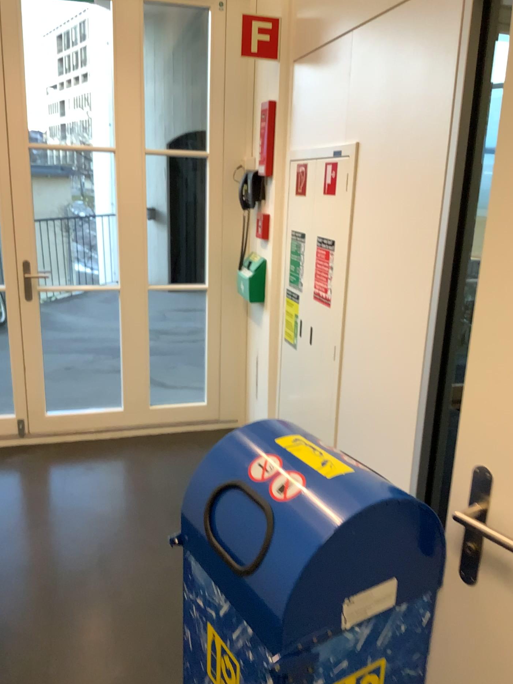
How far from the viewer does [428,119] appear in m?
1.73

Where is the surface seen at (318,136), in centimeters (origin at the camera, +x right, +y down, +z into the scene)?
(27, -90, 257)

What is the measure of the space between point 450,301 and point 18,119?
8.66ft

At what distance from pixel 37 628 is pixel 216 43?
119 inches

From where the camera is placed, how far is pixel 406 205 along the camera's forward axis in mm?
1886

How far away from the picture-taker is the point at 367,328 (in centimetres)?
221

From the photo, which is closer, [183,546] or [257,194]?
[183,546]

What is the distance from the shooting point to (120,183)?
331 cm

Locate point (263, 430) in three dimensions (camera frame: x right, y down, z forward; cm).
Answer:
(1, 18, 122)

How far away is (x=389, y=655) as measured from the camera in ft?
3.53

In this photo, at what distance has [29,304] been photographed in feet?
11.2

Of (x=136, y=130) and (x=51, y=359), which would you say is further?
(x=51, y=359)

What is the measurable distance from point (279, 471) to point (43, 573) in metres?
1.73

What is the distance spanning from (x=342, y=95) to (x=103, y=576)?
7.03 feet

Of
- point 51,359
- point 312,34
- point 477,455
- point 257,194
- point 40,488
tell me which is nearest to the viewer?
point 477,455

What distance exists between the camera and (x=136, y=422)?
3703 millimetres

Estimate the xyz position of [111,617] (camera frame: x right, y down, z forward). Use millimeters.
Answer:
(-530, 1011, 2170)

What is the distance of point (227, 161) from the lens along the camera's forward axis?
3478 millimetres

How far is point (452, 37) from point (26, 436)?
3.05 meters

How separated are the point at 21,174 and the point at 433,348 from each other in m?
2.53

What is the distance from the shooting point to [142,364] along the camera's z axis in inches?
143

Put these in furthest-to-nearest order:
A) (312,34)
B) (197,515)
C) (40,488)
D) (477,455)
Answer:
(40,488) > (312,34) > (197,515) > (477,455)

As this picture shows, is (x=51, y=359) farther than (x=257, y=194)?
Yes
